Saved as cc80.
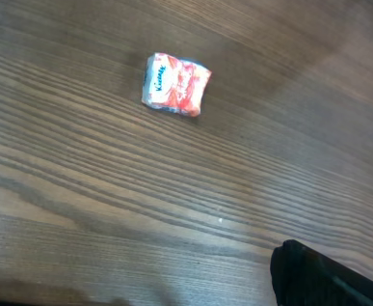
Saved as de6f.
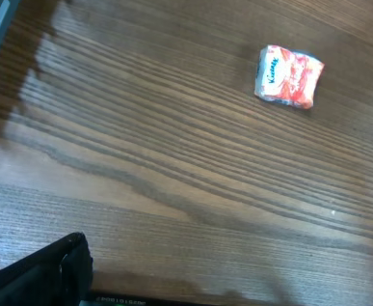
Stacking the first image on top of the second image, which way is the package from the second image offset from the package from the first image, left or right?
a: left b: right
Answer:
b
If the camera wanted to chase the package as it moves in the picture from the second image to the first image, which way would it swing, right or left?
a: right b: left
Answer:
b
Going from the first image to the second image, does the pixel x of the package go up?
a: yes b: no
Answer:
a
